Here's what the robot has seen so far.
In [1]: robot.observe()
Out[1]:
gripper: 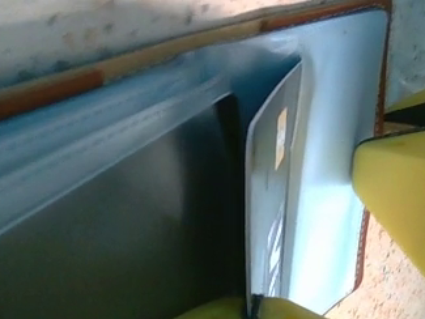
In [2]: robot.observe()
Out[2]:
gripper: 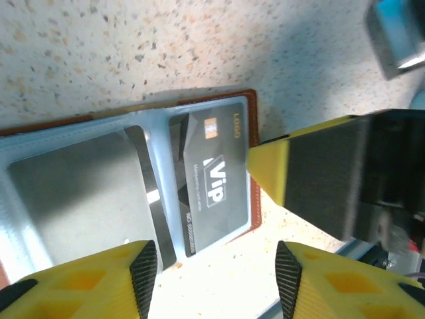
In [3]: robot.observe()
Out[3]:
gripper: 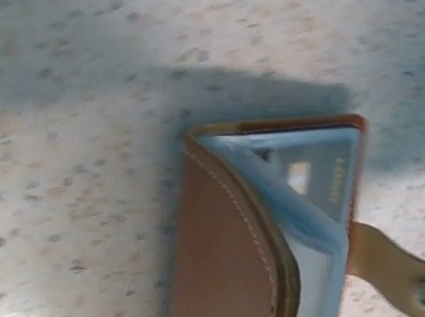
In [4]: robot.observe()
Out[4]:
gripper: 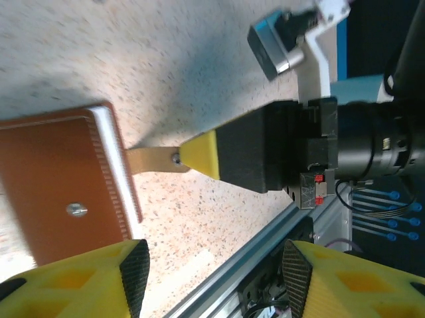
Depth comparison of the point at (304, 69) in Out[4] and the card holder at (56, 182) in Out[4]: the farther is the point at (304, 69) in Out[4].
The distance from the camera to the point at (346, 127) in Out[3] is 193 millimeters.
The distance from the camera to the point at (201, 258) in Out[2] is 183 millimeters.
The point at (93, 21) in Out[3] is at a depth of 157 millimeters.
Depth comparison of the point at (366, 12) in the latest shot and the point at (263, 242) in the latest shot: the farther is the point at (366, 12) in the latest shot.
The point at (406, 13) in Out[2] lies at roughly 121 millimeters from the camera.
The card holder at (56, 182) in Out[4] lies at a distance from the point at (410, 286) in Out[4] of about 160 millimeters.
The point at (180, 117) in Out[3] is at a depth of 174 millimeters.
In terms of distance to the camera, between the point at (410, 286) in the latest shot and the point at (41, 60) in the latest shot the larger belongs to the point at (41, 60) in the latest shot.
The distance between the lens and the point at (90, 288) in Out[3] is 170 millimeters.
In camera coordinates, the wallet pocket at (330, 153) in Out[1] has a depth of 140 millimeters.
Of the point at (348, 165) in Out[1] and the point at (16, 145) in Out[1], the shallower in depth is the point at (16, 145) in Out[1].
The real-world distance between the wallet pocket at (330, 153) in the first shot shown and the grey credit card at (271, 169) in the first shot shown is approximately 38 millimeters.
